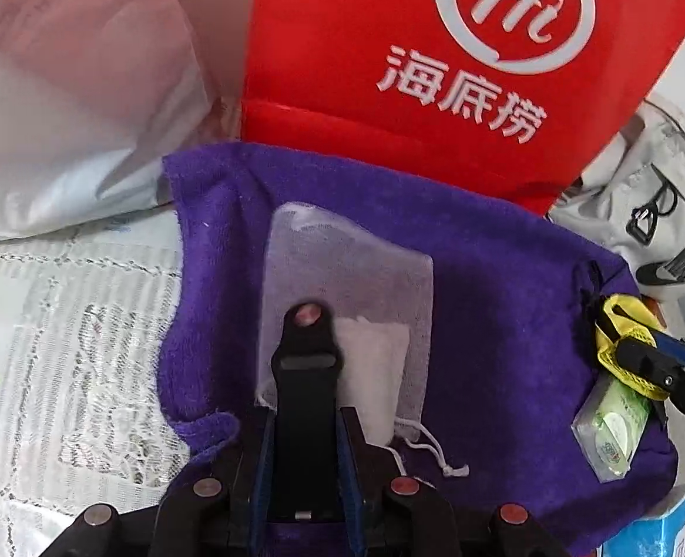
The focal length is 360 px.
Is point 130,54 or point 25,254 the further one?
point 25,254

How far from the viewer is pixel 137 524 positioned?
59 mm

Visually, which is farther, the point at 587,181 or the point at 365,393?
the point at 587,181

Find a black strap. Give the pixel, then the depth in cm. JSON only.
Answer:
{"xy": [306, 389], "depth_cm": 11.8}

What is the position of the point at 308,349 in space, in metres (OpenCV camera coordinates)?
(-0.012, 0.026, 0.128)

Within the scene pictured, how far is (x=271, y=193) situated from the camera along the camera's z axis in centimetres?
17.6

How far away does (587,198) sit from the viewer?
0.849 feet

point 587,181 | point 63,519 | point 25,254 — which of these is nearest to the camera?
point 63,519

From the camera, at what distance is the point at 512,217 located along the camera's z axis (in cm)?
21.8

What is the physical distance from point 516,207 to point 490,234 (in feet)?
0.088

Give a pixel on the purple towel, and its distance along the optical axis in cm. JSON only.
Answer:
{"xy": [497, 295], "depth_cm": 21.7}

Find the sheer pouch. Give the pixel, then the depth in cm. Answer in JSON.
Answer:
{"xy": [356, 283], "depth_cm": 17.6}

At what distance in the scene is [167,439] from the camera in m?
0.123

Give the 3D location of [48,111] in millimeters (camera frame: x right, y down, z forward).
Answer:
(-101, -66, 87)

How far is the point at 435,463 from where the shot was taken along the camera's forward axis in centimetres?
14.8

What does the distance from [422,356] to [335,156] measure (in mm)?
112

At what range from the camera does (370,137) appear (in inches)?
7.60

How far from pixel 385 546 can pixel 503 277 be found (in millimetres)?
202

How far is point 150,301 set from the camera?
15.2 centimetres

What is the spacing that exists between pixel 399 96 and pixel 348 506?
18.0 centimetres
